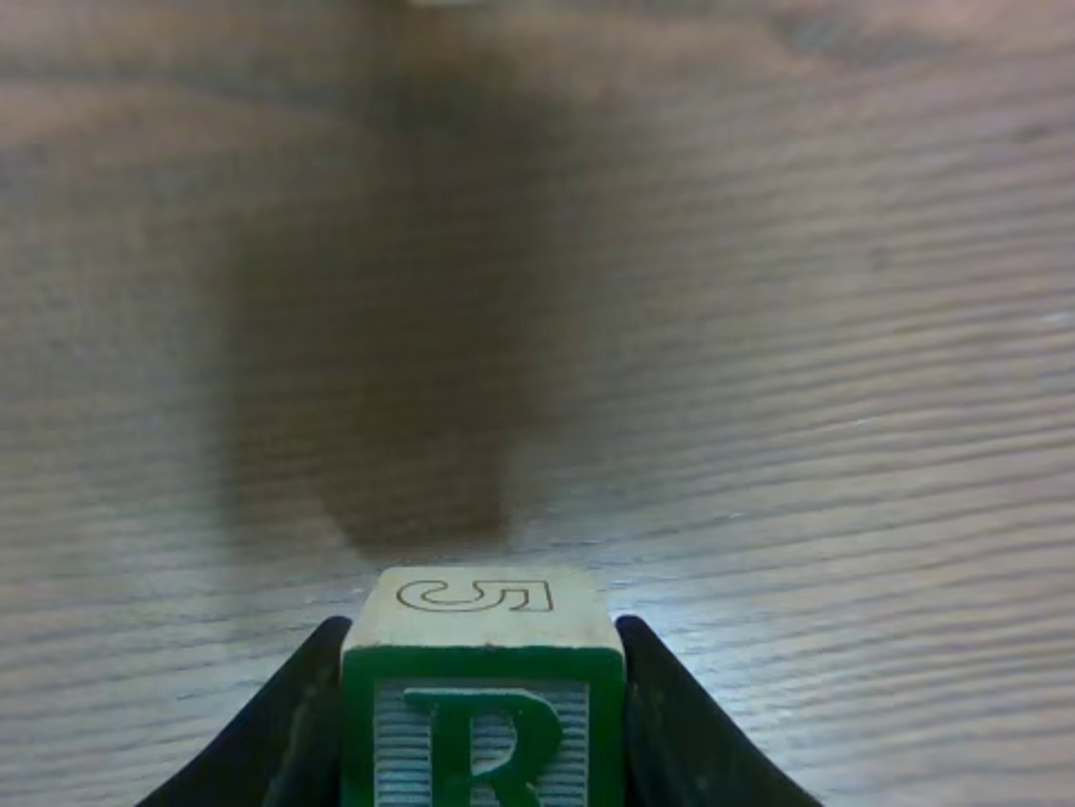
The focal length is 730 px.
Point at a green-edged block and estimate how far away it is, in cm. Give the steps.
Position in the image: (487, 671)
Opposite edges: (343, 687), (623, 687)
Size in pixels = 623 - 343 = 280 px
Actual size ≈ 2.9 cm
Depth = focal length × actual size / size in pixels = 730 × 2.9 / 280 = 7.6 cm
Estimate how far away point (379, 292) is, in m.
0.133
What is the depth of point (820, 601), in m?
0.140
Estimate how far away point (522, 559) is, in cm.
13.6
